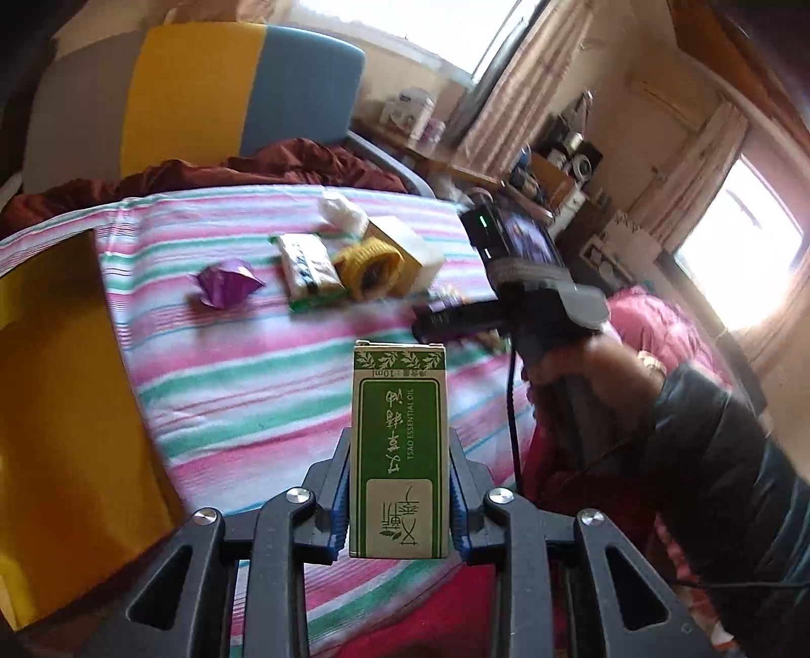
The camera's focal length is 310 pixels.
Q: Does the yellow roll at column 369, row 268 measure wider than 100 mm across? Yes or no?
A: No
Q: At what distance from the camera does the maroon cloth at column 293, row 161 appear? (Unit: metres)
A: 0.538 m
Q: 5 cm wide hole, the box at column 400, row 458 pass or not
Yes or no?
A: Yes
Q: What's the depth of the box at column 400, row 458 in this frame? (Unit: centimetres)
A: 8.6 cm
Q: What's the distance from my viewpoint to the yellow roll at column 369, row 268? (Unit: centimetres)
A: 29.2 cm
